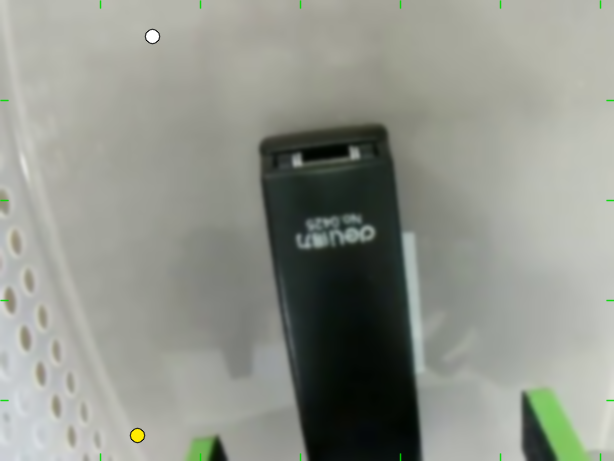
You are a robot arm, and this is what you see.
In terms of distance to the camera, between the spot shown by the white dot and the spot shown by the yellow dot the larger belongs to the spot shown by the yellow dot.
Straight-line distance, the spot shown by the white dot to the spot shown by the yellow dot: 13.2 cm.
